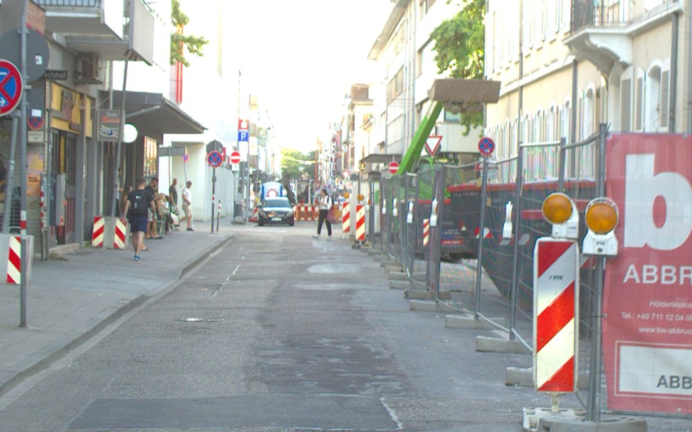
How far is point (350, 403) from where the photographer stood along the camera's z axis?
593 inches

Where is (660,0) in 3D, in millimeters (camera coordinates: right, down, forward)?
(6198, -4209, 39077)

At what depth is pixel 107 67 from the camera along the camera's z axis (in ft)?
143

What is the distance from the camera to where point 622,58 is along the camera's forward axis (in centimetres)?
4218

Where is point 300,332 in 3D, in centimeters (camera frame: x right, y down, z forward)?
(-51, 130, 2223)

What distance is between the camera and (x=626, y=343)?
12.7 metres

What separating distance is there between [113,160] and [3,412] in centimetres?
3419

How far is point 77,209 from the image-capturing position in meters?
39.1

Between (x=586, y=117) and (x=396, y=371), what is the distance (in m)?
33.1

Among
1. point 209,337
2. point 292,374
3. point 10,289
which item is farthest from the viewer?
point 10,289

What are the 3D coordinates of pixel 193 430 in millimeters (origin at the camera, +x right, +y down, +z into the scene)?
(-1024, 1432, 13262)

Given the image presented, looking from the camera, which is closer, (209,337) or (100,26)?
(209,337)

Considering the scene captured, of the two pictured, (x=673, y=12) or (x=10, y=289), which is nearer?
(x=10, y=289)

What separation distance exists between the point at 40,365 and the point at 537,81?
143 feet

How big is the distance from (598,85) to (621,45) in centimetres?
775

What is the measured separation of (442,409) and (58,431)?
10.1 ft

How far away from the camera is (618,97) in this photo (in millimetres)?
43957

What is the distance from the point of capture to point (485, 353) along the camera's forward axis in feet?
65.9

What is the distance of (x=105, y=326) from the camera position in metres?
22.5

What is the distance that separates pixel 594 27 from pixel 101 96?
37.7ft

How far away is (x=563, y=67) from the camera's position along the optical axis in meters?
54.8

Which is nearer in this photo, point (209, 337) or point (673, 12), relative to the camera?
point (209, 337)

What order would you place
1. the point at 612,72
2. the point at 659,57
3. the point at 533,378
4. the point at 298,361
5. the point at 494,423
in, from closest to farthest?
the point at 494,423 < the point at 533,378 < the point at 298,361 < the point at 659,57 < the point at 612,72
